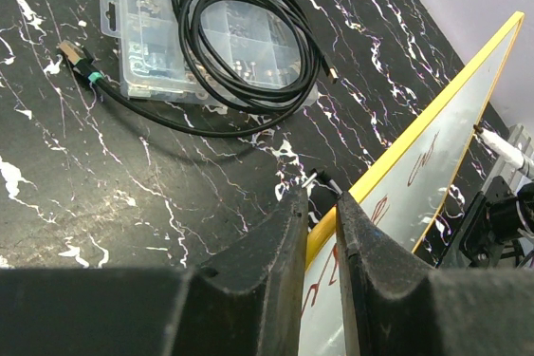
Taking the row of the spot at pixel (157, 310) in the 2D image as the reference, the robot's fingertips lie above it.
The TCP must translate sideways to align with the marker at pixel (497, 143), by 4 inches right.
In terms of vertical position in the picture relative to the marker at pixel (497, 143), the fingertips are further down.
